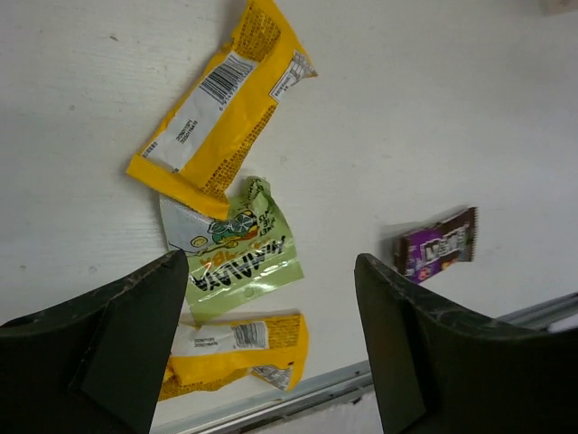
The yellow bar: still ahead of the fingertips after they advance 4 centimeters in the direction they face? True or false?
true
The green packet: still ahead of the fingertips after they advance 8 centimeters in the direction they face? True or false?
false
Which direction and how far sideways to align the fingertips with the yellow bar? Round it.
3 centimeters left
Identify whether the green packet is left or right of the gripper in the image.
left
